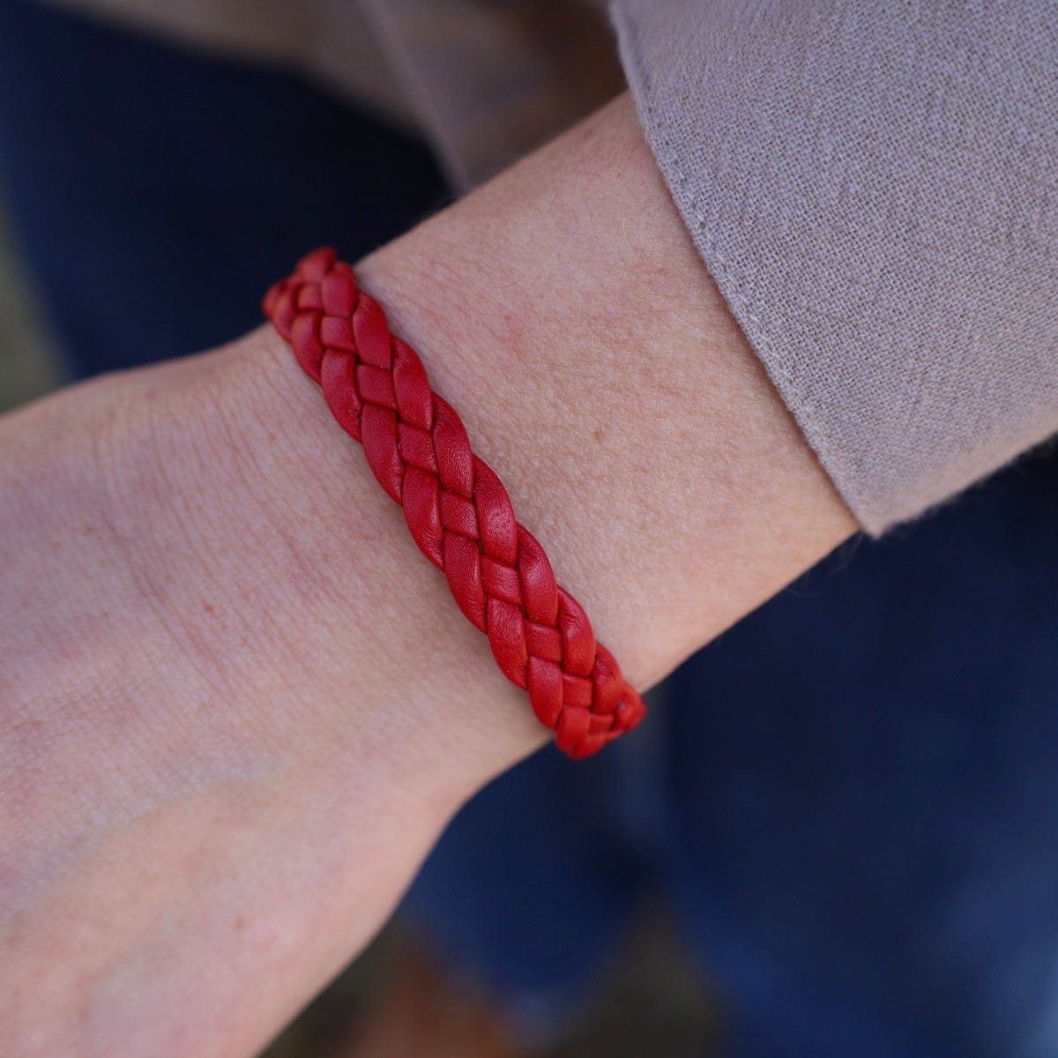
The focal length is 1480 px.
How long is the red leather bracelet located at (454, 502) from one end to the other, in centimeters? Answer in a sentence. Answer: The longest side of the red leather bracelet located at (454, 502) is approximately 6.2 centimeters.
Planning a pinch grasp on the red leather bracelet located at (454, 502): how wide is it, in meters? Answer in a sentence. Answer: The breadth of the red leather bracelet located at (454, 502) is about 0.011 meters.
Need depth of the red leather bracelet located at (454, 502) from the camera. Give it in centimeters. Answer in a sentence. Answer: From where the picture was taken, the red leather bracelet located at (454, 502) is about 16.0 centimeters away.
